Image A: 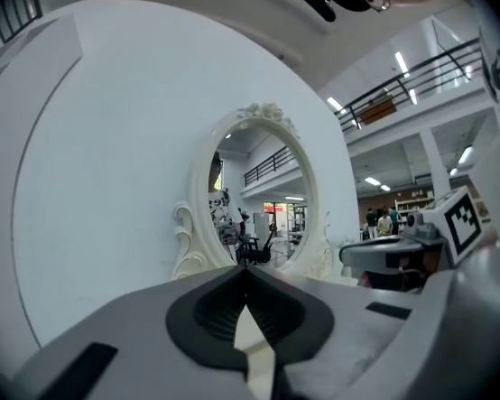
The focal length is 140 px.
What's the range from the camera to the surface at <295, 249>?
20.9 inches.
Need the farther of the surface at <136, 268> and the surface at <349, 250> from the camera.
The surface at <136, 268>.
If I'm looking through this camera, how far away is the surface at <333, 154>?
31.3 inches.
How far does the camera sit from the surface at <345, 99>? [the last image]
133.5 inches.
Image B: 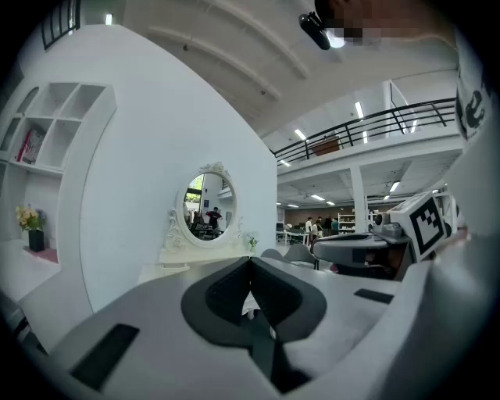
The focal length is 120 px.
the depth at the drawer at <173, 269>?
24.8 inches.
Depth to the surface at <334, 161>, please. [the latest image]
98.5 inches.
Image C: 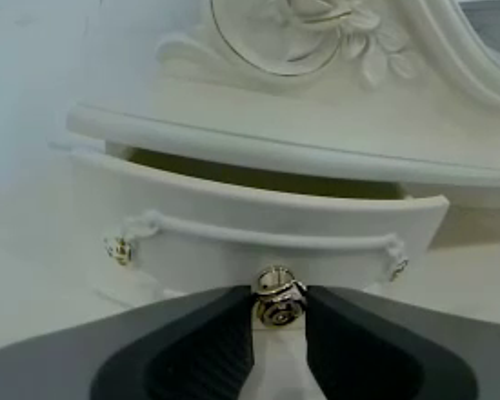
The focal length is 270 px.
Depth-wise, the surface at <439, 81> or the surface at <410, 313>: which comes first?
The surface at <410, 313>.
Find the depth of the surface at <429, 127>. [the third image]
9.6 inches.
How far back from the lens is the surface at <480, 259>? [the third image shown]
8.5 inches.
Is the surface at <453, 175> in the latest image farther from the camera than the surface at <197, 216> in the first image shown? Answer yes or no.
No.
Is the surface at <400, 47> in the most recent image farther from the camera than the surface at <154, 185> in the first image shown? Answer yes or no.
No.
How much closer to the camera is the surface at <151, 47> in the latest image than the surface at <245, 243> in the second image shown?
35.0 inches.
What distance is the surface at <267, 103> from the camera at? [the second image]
148.8 inches.
